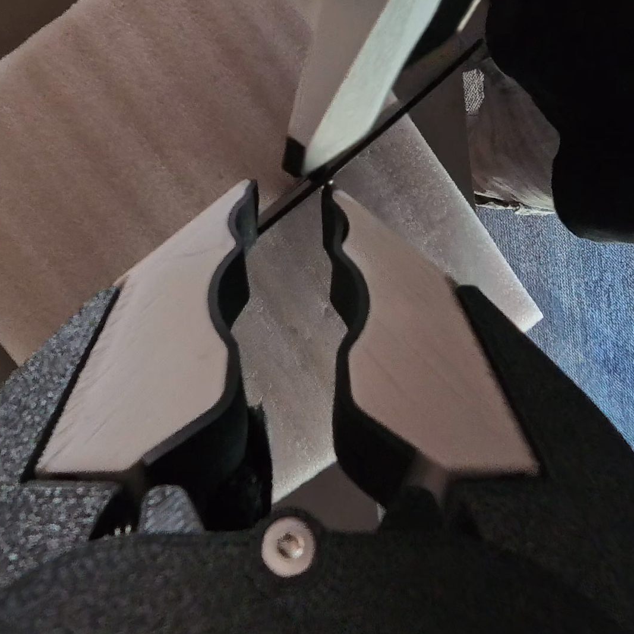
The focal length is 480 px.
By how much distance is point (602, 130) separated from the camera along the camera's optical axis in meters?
0.36

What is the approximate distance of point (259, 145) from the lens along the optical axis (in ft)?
0.88

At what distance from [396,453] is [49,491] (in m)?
0.05

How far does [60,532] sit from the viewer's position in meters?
0.06

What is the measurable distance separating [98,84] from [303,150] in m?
0.21

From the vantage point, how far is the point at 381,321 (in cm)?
8.8

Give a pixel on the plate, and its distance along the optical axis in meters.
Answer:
[287,209], 0.254 meters

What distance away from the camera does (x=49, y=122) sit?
25.9 centimetres

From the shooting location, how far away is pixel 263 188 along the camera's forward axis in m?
0.27

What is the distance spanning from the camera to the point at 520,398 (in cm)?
7.7

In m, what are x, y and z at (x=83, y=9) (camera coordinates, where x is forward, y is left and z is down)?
(0.243, 0.134, -0.178)

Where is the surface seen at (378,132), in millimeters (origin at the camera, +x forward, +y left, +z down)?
(257, -35, -106)

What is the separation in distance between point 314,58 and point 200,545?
8.2cm

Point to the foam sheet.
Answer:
(95, 129)

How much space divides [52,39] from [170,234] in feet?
0.43

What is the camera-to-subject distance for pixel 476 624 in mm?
52
